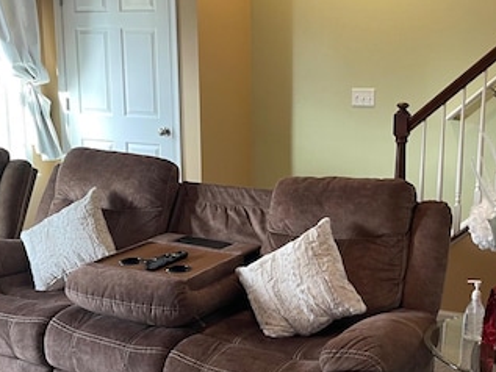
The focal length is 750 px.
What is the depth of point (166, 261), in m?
2.97
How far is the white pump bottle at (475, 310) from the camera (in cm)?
248.6
